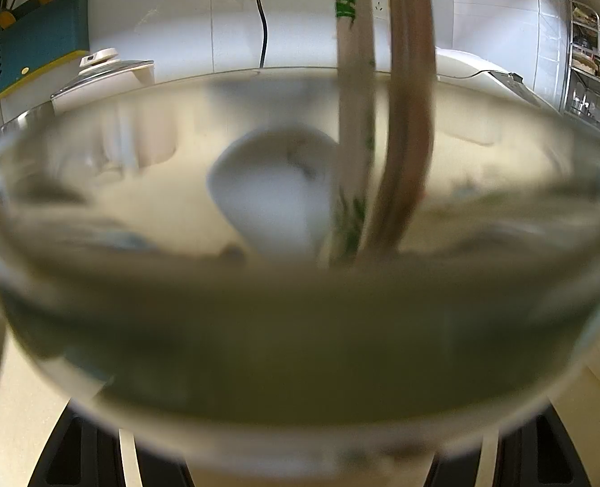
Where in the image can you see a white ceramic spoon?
(269, 201)

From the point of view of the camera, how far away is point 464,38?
52.4cm

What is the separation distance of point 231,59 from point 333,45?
8.68 inches

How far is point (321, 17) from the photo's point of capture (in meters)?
0.427

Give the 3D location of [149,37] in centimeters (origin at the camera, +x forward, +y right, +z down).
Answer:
(33.0, -26.9, -36.6)

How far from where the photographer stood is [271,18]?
1.303ft

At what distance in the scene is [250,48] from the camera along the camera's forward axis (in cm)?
42.4

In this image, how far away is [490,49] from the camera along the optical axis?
0.469 m

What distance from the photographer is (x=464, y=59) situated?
1.121 ft

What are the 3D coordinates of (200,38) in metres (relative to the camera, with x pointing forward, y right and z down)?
(0.375, -0.184, -0.372)

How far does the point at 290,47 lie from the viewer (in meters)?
0.451

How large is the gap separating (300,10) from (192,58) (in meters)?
0.234

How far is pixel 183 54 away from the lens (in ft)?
1.250
